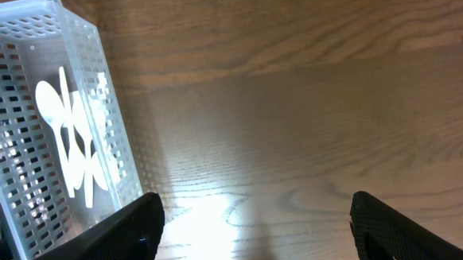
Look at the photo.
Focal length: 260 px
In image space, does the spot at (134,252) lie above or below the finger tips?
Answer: below
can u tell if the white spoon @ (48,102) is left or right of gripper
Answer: left
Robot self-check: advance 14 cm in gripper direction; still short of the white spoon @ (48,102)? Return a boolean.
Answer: true
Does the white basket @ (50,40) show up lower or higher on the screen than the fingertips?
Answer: higher
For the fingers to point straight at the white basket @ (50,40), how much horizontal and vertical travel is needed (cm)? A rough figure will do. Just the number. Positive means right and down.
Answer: [-27, -2]
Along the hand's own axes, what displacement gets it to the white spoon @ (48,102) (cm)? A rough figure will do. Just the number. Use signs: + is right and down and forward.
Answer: [-27, 5, 25]
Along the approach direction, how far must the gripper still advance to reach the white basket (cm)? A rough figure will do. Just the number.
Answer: 28
